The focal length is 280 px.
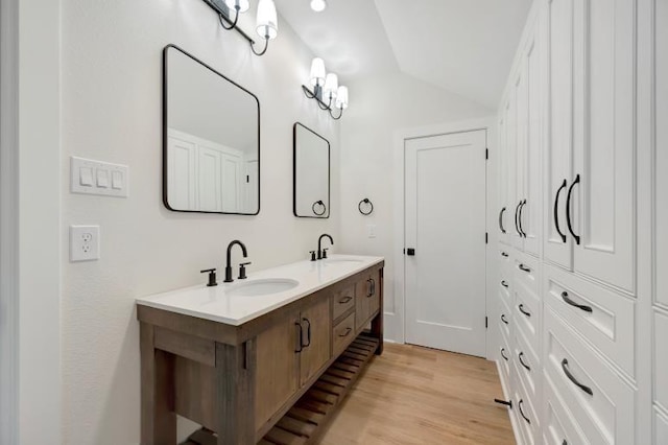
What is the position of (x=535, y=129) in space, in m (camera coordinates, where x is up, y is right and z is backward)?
(0.42, 0.91, -1.26)

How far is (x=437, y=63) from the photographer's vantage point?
2197 millimetres

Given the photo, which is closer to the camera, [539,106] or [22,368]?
[22,368]

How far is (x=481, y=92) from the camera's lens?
2.26 metres

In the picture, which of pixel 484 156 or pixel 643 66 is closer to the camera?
pixel 643 66

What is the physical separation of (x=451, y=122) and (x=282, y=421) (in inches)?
103

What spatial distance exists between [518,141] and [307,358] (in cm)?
166

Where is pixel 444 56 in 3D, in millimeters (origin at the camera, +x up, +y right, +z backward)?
(1221, 812, -2070)

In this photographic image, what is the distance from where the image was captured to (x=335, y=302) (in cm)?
162

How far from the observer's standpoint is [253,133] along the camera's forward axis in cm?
178

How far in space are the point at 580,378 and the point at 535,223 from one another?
66 centimetres

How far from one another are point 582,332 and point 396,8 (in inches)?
77.1

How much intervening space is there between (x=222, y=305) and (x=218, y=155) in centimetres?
86

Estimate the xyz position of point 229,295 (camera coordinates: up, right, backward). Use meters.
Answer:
(-0.34, -0.49, -1.30)

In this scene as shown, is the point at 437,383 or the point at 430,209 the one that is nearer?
the point at 437,383

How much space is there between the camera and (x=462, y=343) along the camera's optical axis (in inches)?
101

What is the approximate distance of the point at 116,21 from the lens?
1.08 meters

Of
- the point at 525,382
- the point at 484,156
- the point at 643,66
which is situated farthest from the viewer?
the point at 484,156

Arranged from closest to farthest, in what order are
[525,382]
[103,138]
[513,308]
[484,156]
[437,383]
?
1. [103,138]
2. [525,382]
3. [513,308]
4. [437,383]
5. [484,156]

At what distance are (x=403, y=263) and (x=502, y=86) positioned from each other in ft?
5.48

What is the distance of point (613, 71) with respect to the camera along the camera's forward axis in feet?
2.12

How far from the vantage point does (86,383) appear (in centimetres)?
99

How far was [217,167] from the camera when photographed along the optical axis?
1.53 metres
